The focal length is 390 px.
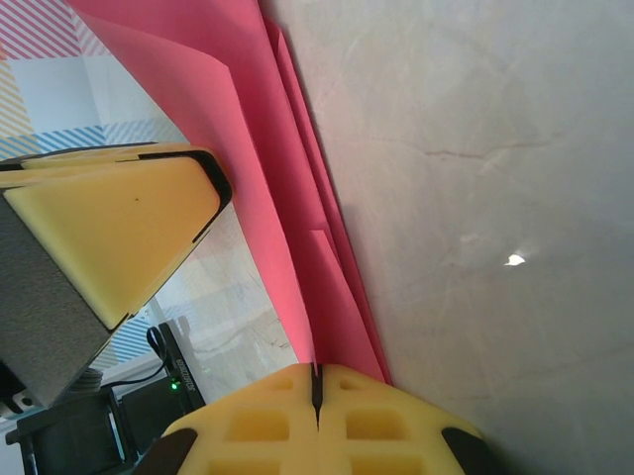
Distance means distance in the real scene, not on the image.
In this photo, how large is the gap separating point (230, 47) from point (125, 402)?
39.9cm

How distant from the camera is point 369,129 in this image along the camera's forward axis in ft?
0.209

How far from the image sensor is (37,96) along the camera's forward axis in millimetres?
479

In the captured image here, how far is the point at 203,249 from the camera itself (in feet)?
0.623

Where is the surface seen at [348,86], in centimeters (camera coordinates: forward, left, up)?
(6.5, -0.6, 2.6)

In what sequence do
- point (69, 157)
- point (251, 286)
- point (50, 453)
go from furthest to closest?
point (50, 453) > point (251, 286) > point (69, 157)

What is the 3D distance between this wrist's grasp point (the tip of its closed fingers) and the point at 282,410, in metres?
0.025

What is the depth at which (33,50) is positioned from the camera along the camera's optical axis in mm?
459

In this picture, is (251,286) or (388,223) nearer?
(388,223)

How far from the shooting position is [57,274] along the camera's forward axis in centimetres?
8.2

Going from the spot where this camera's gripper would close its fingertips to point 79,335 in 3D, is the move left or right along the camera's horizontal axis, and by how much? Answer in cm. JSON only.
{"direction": "left", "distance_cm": 5.4}

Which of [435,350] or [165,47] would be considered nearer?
[435,350]

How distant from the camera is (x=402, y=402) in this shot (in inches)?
2.78

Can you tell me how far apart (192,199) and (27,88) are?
0.522 m

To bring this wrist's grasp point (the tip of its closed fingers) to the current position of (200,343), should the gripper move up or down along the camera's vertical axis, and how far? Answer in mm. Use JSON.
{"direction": "down", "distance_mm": 42}

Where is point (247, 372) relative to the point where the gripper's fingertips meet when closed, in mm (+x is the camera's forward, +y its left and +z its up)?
(93, 33, -29)

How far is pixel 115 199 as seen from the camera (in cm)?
8.5

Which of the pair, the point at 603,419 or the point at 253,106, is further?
the point at 253,106

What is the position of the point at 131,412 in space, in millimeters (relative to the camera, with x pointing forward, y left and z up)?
(376, 176, -169)

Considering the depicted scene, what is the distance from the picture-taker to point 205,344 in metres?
0.267

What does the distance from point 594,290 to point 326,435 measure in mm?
42

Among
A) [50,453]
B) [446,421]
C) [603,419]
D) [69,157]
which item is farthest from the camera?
[50,453]

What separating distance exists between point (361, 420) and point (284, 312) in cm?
4.2

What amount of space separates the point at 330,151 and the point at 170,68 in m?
0.053

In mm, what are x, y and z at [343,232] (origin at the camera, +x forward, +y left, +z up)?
(77, -6, 1)

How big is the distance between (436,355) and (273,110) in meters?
0.056

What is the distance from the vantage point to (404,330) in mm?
71
